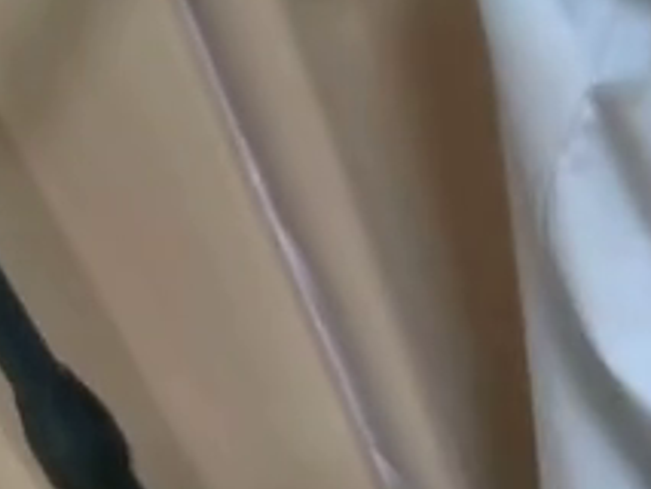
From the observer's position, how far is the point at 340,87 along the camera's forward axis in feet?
1.88

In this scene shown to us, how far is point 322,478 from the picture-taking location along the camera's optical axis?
2.165 feet

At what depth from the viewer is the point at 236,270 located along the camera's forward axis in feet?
1.89

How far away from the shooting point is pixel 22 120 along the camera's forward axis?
501 mm

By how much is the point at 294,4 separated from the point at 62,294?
20.6 centimetres

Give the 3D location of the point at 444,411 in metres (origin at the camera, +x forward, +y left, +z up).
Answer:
(0.685, -0.082, -0.115)

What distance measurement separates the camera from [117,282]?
55.6 centimetres

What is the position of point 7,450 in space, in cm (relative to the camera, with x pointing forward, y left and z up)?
(57.3, 18.9, -12.2)

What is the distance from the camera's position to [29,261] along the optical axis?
539mm

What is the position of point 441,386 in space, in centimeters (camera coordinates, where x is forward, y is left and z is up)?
(67.7, -7.9, -9.7)

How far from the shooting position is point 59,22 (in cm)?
48.4

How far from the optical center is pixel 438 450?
69.4 centimetres

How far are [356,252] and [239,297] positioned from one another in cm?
7.8

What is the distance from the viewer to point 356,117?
581 mm
